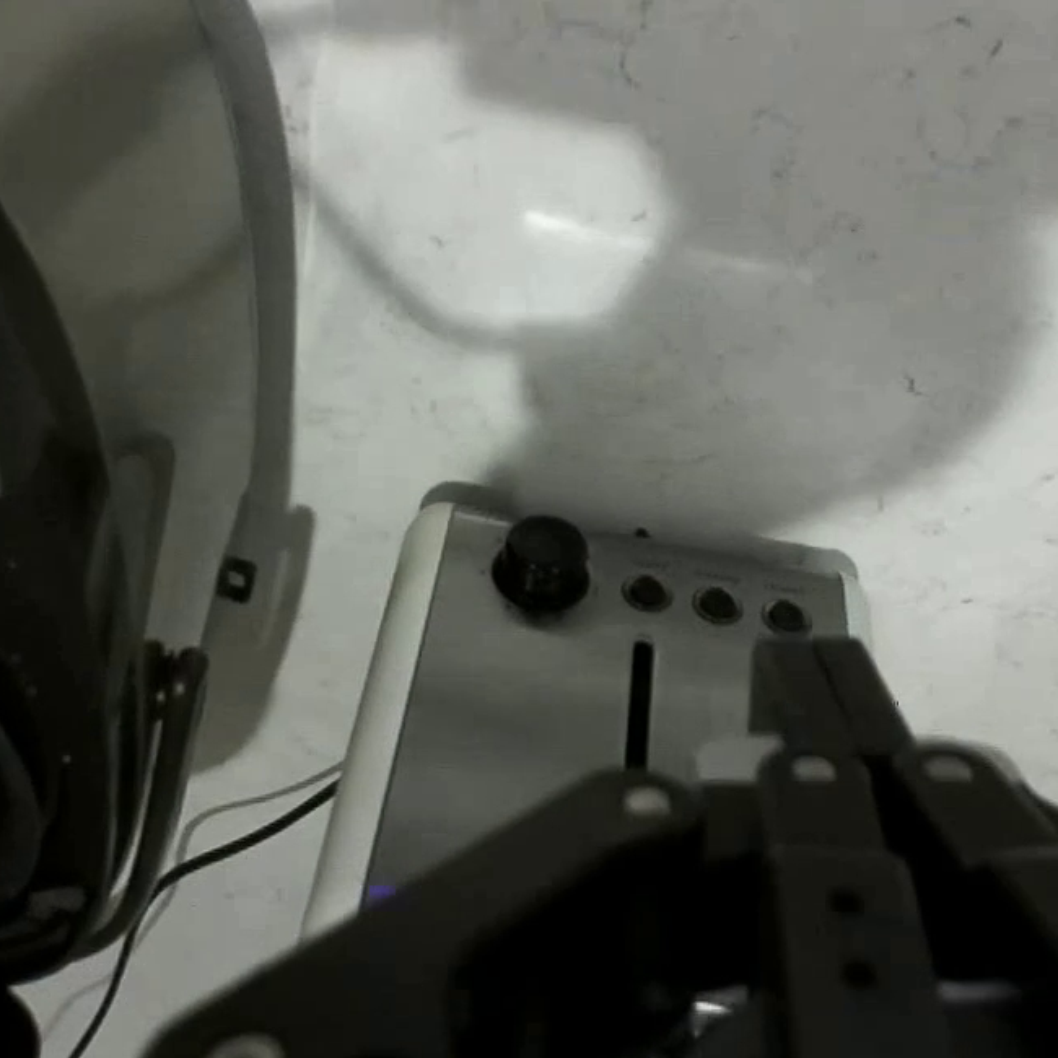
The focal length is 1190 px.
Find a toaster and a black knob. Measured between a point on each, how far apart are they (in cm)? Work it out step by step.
Toaster: at (513, 715), depth ≈ 32.9 cm
Black knob: at (539, 565), depth ≈ 34.7 cm
Offset in the image plane ≈ 4.2 cm
Depth offset = 34.7 - 32.9 = 1.8 cm
Distance = sqrt(offset in the image plane^2 + depth offset^2) = sqrt(4.2^2 + 1.8^2) = 4.6 cm
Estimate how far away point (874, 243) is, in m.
0.330
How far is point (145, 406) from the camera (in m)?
0.236
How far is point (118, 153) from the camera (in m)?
0.218
